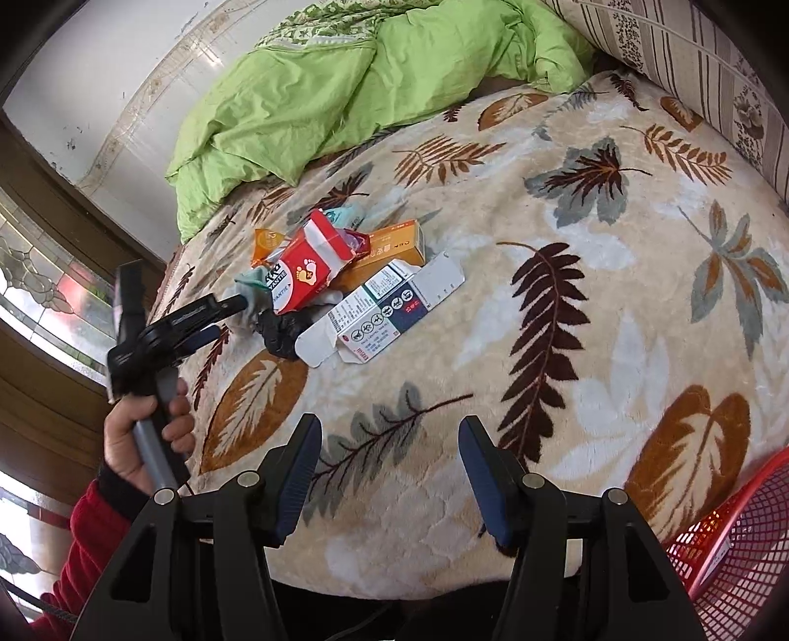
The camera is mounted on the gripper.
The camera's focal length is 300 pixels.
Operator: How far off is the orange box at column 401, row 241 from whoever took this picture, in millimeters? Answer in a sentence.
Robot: The orange box at column 401, row 241 sits 267 millimeters from the camera.
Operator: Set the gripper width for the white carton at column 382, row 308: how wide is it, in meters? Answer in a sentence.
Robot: The true width of the white carton at column 382, row 308 is 0.05 meters.
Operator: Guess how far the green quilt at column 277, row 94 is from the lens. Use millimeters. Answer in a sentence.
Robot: The camera is separated from the green quilt at column 277, row 94 by 414 millimeters.
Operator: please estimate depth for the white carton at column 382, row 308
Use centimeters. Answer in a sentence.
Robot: Looking through the camera, the white carton at column 382, row 308 is about 23 centimeters away.
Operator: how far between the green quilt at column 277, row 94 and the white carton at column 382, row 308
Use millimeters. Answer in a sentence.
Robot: The straight-line distance between the green quilt at column 277, row 94 and the white carton at column 382, row 308 is 534 millimeters.
